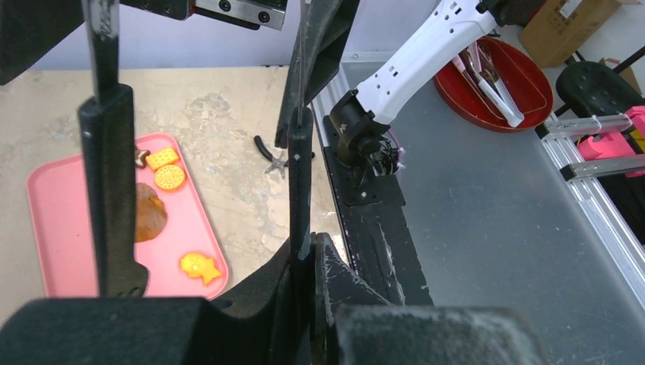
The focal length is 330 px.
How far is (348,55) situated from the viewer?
0.768 meters

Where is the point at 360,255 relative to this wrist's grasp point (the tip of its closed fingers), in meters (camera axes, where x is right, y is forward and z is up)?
(0.062, 0.390, -0.090)

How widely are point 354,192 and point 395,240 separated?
10.9cm

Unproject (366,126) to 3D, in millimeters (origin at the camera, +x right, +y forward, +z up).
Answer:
(59, 488, 88)

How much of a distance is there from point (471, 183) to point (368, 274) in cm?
29.2

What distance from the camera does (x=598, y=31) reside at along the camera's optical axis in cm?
211.0

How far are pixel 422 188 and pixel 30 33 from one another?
1.926 ft

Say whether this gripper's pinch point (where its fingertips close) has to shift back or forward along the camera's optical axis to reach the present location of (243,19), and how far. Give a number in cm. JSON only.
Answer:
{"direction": "forward", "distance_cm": 2.0}

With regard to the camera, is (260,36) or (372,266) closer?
(372,266)

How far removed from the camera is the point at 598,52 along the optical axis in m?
2.141

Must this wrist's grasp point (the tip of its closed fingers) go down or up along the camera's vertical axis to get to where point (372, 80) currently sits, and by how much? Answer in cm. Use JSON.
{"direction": "up", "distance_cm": 17.7}

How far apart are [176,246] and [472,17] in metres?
0.510

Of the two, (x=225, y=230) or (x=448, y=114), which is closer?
(x=225, y=230)

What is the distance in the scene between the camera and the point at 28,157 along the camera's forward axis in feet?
1.707

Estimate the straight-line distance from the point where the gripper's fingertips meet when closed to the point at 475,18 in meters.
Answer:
0.374

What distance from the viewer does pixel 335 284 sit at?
0.089 meters

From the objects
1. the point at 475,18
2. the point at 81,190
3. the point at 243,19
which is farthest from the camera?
the point at 81,190

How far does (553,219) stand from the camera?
0.646 metres

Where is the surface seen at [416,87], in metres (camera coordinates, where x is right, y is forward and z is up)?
(0.124, 0.453, 0.136)

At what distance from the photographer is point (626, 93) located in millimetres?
1184

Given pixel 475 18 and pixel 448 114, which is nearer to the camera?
pixel 475 18

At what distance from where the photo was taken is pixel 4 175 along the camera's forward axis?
50.1cm

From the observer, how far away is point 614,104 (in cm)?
116.9

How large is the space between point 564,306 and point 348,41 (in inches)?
26.79

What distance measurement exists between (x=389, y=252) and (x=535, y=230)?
30.8 cm

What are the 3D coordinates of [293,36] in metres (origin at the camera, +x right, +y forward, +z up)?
(-0.073, 0.714, 0.326)

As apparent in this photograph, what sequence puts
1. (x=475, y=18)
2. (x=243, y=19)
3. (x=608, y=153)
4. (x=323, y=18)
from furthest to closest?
(x=608, y=153)
(x=475, y=18)
(x=243, y=19)
(x=323, y=18)
